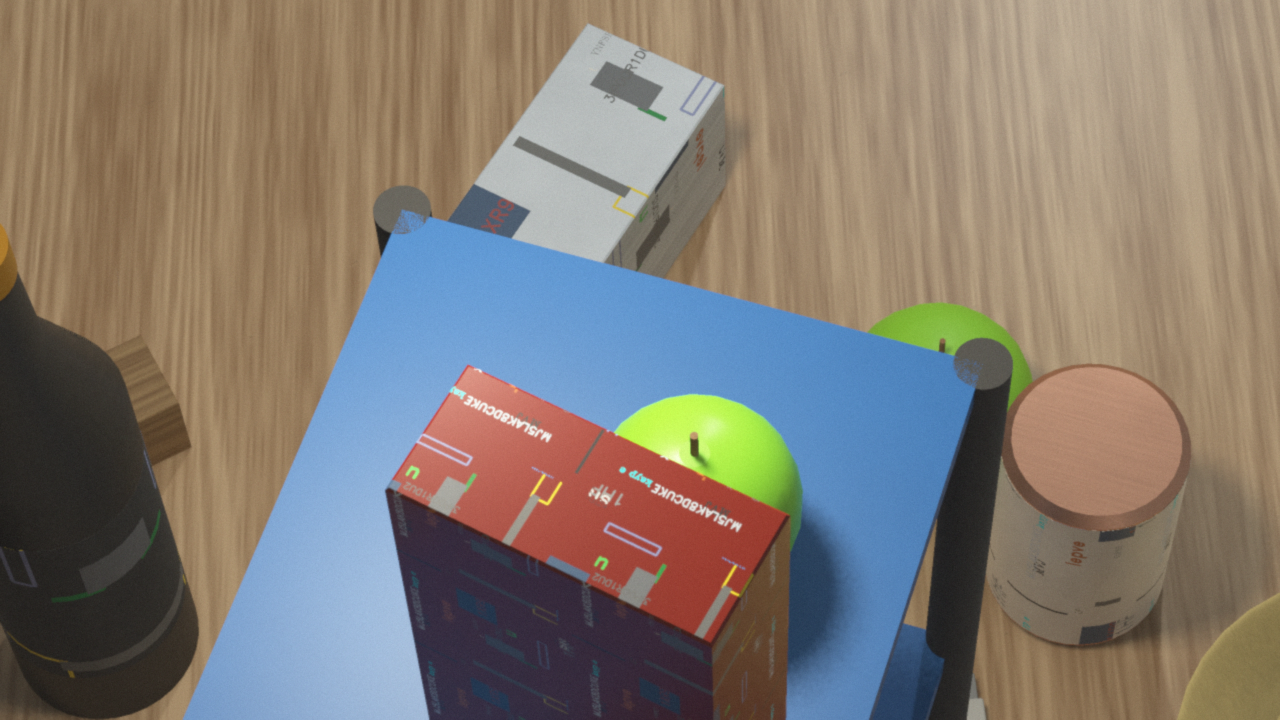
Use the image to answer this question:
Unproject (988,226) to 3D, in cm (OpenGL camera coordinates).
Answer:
(15.4, 5.9, -150.9)

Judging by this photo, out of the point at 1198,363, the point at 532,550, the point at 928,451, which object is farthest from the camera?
the point at 1198,363

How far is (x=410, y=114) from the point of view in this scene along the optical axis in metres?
1.55

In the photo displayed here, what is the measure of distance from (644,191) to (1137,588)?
0.860ft

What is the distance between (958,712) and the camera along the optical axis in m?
1.23

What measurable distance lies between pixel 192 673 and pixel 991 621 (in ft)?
1.08

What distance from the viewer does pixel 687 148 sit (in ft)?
4.75

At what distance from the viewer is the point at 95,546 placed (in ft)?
4.20

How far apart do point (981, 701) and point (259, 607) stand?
469 millimetres

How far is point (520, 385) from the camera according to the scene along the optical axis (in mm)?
1029

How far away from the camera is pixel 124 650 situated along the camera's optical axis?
135.5 centimetres

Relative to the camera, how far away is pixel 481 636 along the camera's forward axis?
0.84 meters

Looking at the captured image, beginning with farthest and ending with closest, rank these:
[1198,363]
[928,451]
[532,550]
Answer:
[1198,363] → [928,451] → [532,550]

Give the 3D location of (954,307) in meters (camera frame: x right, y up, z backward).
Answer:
(0.130, 0.022, -1.414)

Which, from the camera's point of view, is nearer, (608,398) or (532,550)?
(532,550)

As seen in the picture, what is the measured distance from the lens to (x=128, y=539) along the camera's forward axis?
1.30m

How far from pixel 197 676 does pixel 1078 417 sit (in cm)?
37.7

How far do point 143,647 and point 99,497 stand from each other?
12.2 centimetres

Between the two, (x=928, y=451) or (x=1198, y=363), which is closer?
(x=928, y=451)

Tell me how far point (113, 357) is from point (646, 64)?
0.26 m

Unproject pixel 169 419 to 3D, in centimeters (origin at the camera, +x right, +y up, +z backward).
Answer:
(-19.8, -2.5, -143.7)

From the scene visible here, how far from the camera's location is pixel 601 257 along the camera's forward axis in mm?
1414
